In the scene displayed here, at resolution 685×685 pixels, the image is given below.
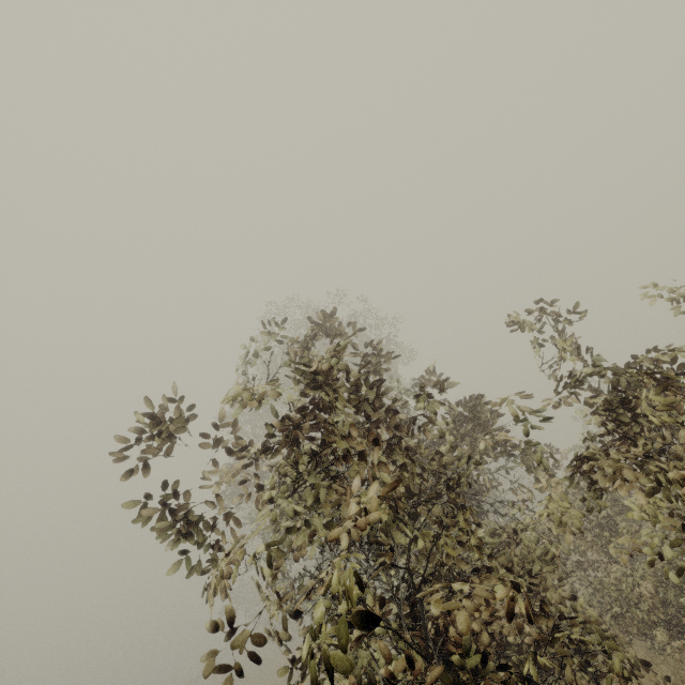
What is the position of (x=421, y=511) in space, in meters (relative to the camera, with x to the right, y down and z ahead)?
(0.97, 2.08, 4.23)

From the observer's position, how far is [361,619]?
1646 millimetres

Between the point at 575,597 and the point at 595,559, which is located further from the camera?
the point at 595,559

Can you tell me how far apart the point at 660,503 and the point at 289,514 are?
12.6 feet

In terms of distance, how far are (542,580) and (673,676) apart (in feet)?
15.9

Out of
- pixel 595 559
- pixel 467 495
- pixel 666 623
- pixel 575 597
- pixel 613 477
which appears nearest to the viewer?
pixel 613 477

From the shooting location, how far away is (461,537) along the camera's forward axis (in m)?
3.73

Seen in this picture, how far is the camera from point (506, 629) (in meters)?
3.45

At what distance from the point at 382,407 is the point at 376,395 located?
687mm

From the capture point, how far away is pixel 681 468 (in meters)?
3.20

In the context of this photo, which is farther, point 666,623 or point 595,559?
point 595,559

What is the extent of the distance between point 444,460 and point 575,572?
6.20 metres

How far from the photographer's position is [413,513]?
391cm

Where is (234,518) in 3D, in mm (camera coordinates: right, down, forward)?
(-1071, 1753, 3410)

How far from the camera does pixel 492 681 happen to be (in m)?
3.25

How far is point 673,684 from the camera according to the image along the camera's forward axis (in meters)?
6.70

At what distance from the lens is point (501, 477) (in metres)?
30.7

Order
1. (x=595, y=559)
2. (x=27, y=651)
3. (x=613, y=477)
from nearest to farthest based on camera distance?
(x=613, y=477), (x=595, y=559), (x=27, y=651)

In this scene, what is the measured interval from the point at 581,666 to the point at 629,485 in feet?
6.12

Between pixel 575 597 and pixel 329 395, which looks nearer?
pixel 329 395

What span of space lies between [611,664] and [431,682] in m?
2.36
